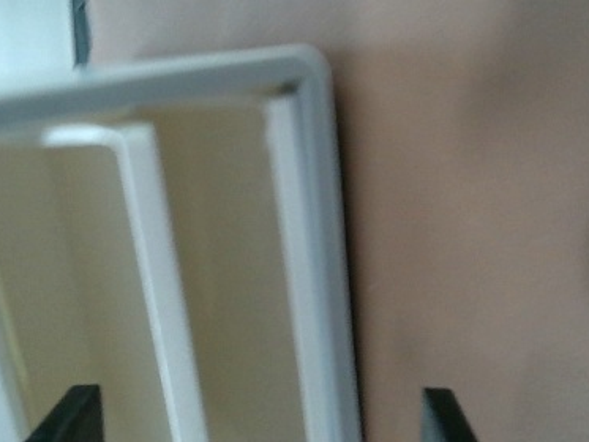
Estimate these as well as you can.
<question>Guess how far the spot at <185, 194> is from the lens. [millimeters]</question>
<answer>314 mm</answer>
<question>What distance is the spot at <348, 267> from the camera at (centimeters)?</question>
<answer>29.0 cm</answer>
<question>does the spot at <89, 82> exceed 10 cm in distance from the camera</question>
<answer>yes</answer>
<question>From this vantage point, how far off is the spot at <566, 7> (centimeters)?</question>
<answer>15.8 cm</answer>
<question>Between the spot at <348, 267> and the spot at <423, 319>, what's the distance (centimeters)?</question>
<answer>5.4 cm</answer>
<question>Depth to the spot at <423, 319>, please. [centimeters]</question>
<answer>24.6 cm</answer>
